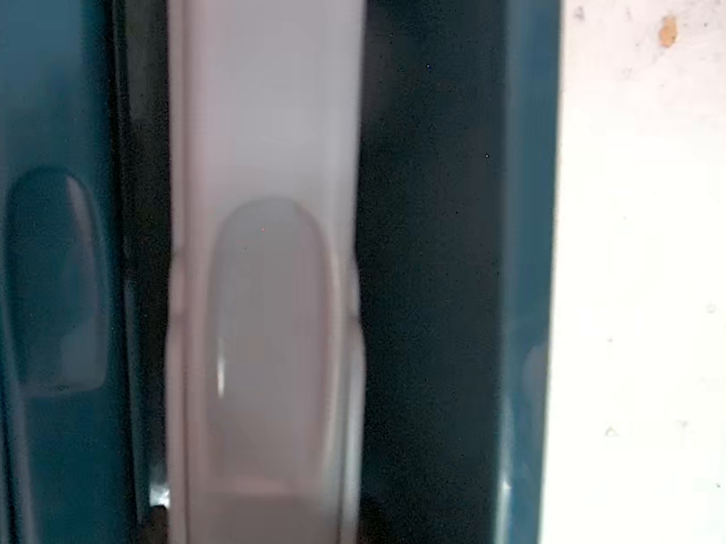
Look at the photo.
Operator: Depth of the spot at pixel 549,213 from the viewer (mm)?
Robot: about 87 mm
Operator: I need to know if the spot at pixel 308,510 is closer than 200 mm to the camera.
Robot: yes
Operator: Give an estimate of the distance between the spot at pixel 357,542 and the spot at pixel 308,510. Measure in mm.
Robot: about 11 mm
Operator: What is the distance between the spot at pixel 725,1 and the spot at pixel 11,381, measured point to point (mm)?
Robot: about 186 mm
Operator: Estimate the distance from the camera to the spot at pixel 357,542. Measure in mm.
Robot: about 81 mm
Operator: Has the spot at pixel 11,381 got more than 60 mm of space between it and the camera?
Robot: yes
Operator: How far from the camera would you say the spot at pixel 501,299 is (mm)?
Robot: about 88 mm
